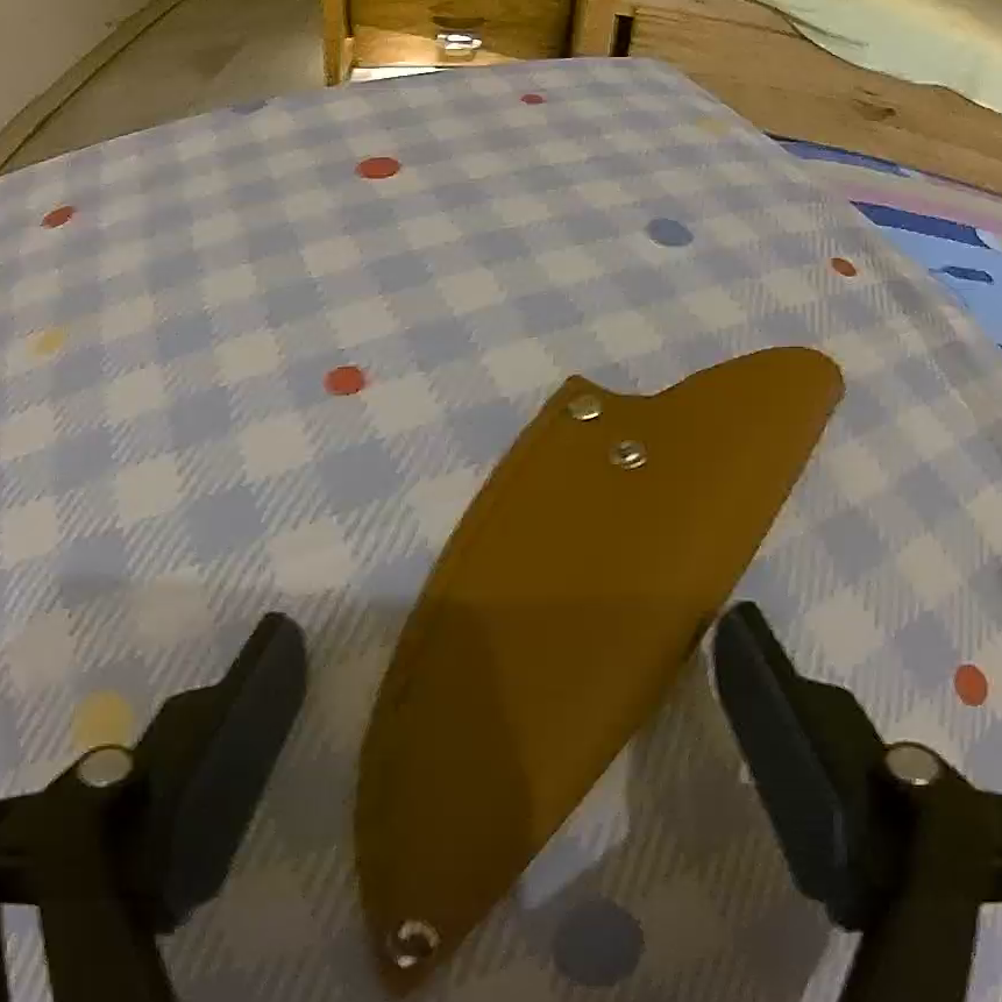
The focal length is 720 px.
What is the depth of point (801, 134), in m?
1.15
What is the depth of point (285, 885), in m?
0.10
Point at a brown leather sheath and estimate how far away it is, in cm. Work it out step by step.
Location: (578, 652)
Opposite edges: (435, 562), (661, 705)
Size in the image = sqrt((661 - 435)^2 + (705 - 562)^2) = 267 px
Physical size: about 4.9 cm
Depth = focal length * physical size / size in the image = 720 * 4.9 / 267 = 13.2 cm
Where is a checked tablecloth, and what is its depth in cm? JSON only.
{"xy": [232, 312], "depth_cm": 17.8}
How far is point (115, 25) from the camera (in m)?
1.28
